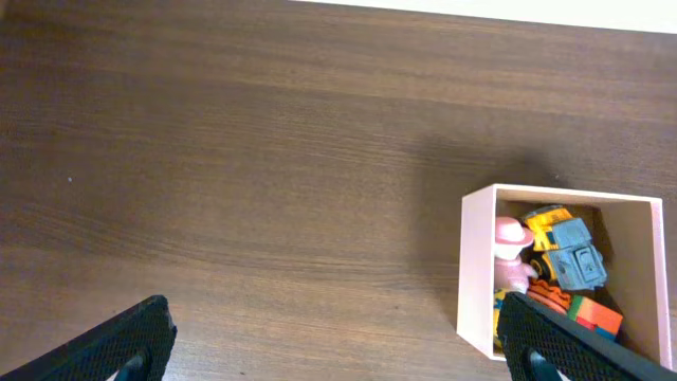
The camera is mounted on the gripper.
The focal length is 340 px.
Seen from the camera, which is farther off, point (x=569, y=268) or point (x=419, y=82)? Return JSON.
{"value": "point (x=419, y=82)"}

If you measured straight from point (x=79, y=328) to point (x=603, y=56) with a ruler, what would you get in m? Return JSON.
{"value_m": 0.854}

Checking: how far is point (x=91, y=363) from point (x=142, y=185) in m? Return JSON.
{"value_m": 0.493}

